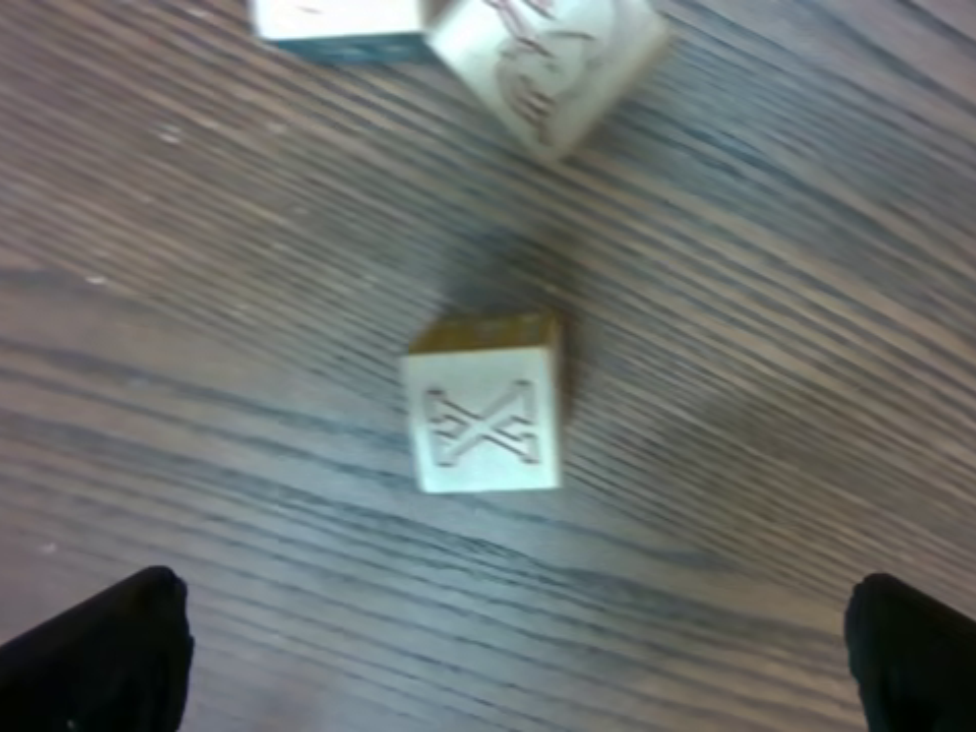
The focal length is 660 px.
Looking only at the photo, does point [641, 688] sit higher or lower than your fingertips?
lower
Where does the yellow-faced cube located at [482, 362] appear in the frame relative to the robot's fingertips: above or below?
above
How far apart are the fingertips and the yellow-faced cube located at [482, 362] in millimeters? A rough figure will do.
50 mm
